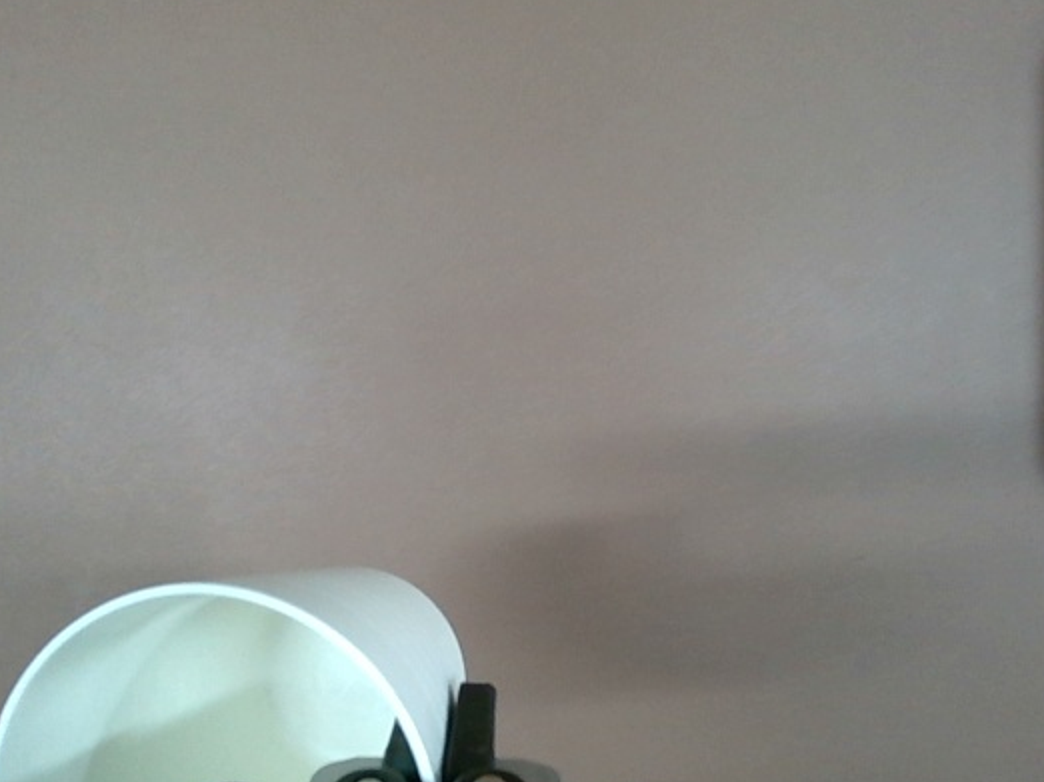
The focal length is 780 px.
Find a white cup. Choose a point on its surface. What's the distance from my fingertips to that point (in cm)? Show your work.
Where the fingertips would meet: pixel (447, 755), depth ~ 16.4 cm
White cup: pixel (185, 689), depth ~ 16.9 cm
Forward = object depth - fingertip depth = 16.9 - 16.4 = 0.5 cm
Right of the fingertips ~ -5.8 cm
Down from the fingertips ~ -1.2 cm
Distance = sqrt(forward**2 + right**2 + down**2) = sqrt(0.5**2 + (-5.8)**2 + (-1.2)**2) = 5.9 cm
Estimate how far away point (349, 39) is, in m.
0.327
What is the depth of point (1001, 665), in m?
0.343
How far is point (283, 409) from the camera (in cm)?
33.4
